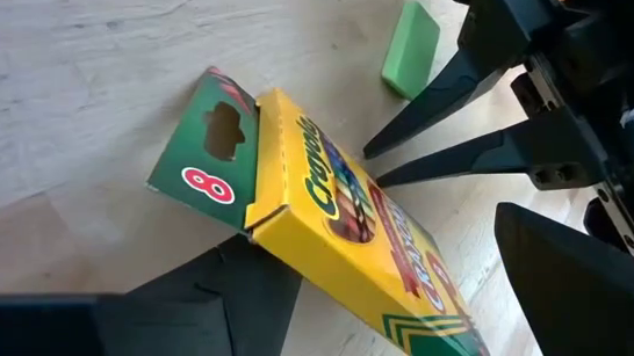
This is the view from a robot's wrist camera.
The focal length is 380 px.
Gripper-to-box at (x=304, y=203) alignment offset, please. Answer in centimeters. Digits only. Count right and down as positive. Answer: (-2.3, -1.8)
